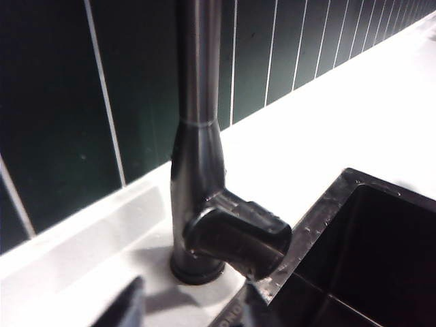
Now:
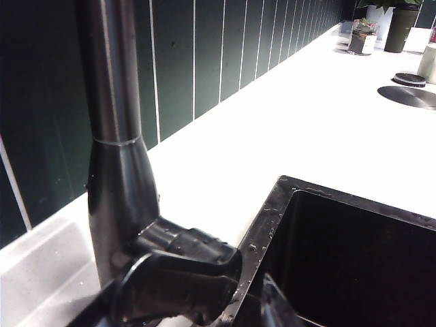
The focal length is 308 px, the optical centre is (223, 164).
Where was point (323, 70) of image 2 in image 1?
[414, 61]
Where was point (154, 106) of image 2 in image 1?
[230, 93]
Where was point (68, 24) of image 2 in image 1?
[166, 21]
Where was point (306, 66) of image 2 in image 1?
[395, 55]
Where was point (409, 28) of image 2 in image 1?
out of view
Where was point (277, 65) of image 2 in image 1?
[360, 54]
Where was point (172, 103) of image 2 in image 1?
[246, 91]
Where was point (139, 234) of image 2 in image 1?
[207, 200]
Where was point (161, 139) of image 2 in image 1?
[233, 122]
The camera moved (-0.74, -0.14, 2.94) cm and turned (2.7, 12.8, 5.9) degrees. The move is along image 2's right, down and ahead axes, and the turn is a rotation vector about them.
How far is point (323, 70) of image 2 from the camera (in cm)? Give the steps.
In image 1: (414, 61)
Lens distortion: small
Corrected for the turn = (414, 61) rotated by (-2.7, -12.8, -5.9) degrees = (318, 72)
Shift in x = 318 - 323 = -5 px, too small to triangulate
Depth ≈ 90.6 cm
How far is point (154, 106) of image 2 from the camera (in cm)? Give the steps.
In image 1: (230, 93)
Lens distortion: small
Corrected for the turn = (230, 93) rotated by (-2.7, -12.8, -5.9) degrees = (154, 110)
Shift in y = 110 - 106 = 4 px, too small to triangulate
Depth ≈ 32.4 cm
